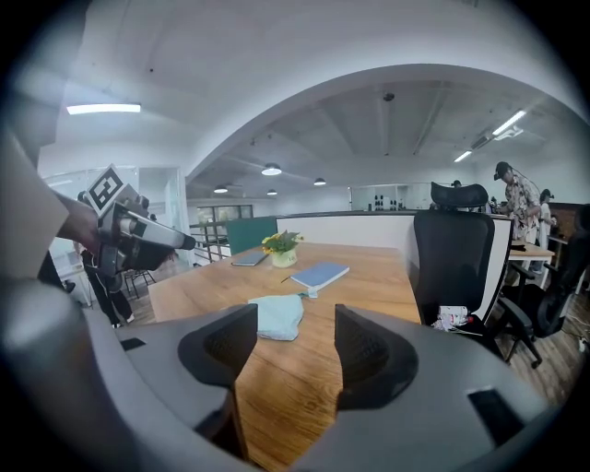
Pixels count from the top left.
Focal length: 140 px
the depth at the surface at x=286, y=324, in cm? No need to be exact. 26
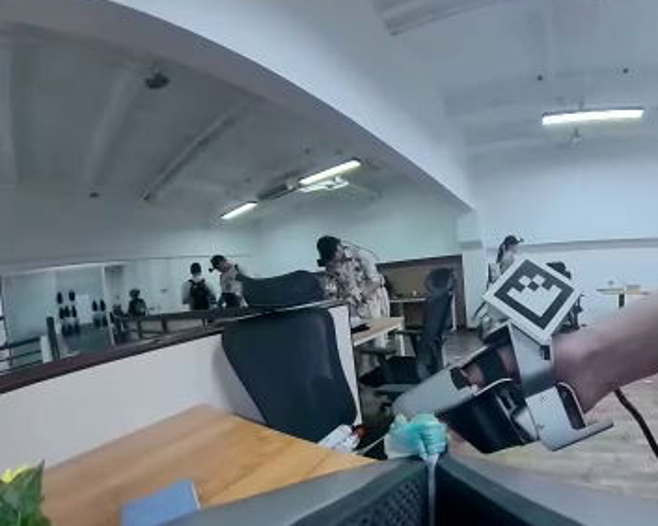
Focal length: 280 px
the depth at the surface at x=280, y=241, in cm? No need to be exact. 643
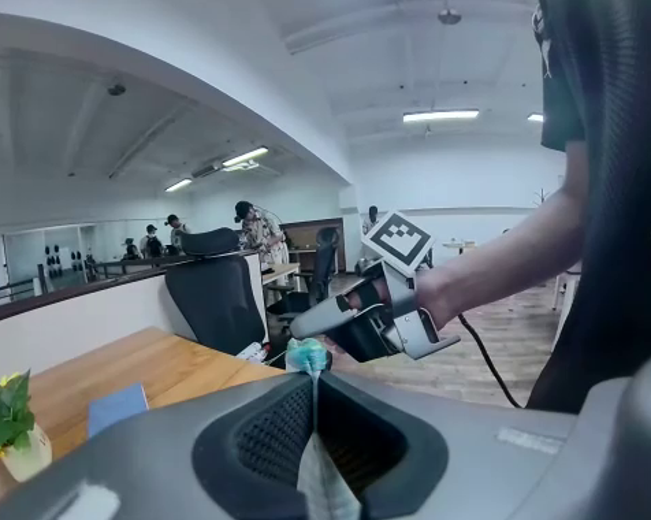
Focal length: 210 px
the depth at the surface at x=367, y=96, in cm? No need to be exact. 280
